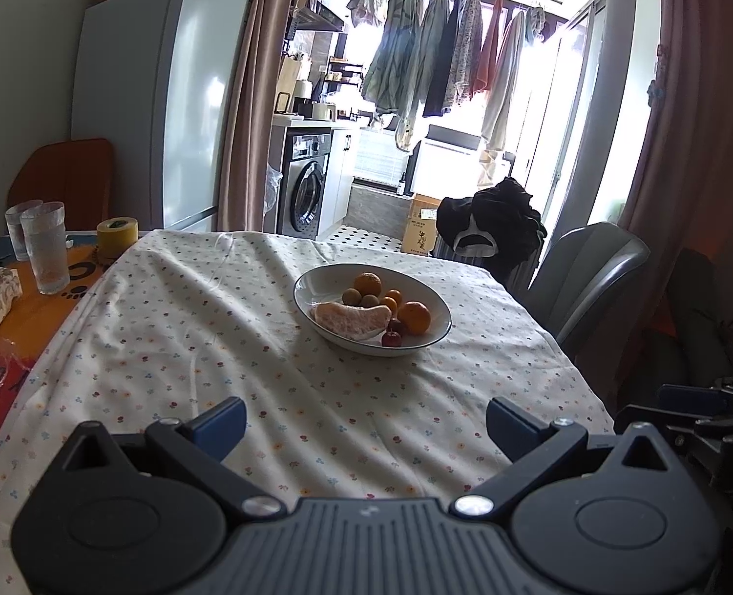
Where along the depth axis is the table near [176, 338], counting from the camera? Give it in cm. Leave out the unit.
37.2
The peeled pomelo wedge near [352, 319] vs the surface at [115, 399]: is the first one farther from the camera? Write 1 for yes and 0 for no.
1
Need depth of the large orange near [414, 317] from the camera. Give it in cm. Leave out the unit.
45.2
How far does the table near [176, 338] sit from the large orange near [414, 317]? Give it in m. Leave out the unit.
0.288
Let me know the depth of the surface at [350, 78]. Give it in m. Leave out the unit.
2.572
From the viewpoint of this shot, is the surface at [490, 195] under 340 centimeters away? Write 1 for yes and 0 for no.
1
